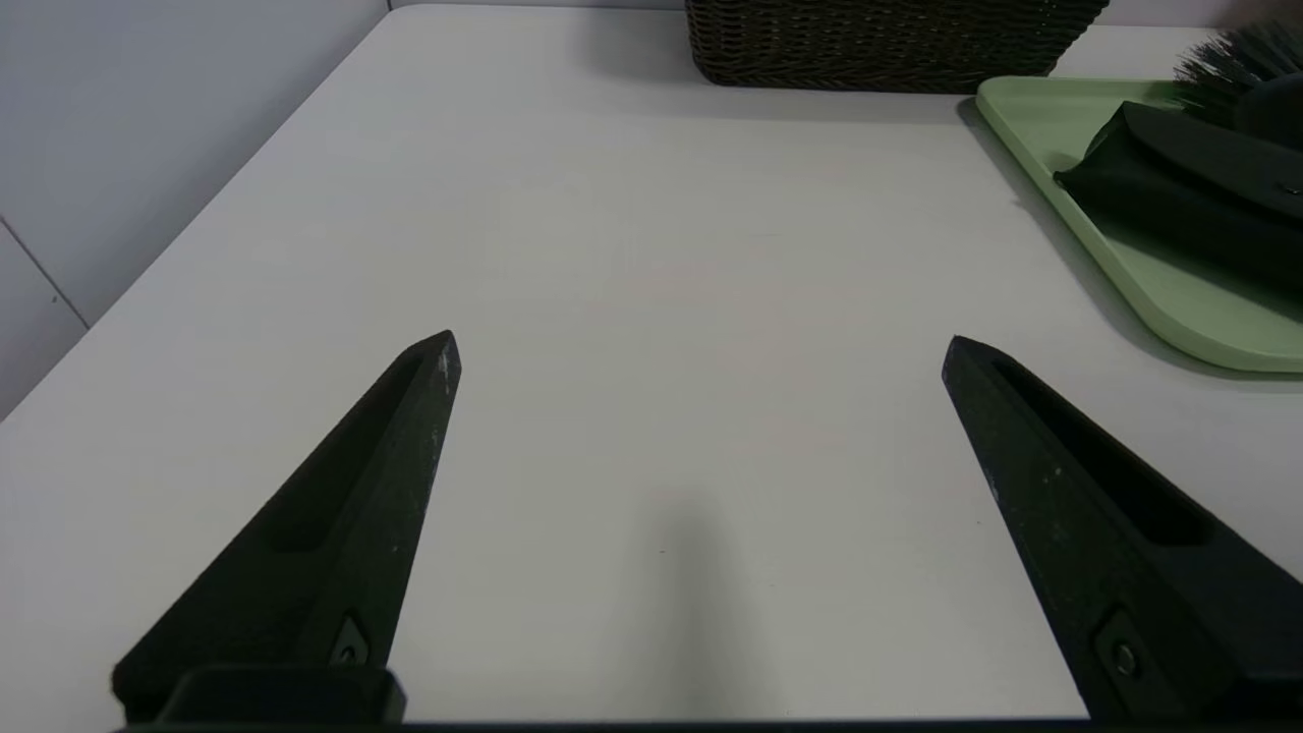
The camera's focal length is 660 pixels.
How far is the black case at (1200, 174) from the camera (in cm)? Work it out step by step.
Real size ≈ 5.9 cm
Endpoints: (1174, 248), (1217, 127)
Apparent size = sqrt((1217 - 1174)^2 + (248 - 127)^2) = 128 px
Depth = focal length * real size / apparent size = 660 * 5.9 / 128 = 30.4 cm
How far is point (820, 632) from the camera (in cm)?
17.6
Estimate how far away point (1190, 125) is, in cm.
30.5
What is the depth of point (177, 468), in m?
0.211
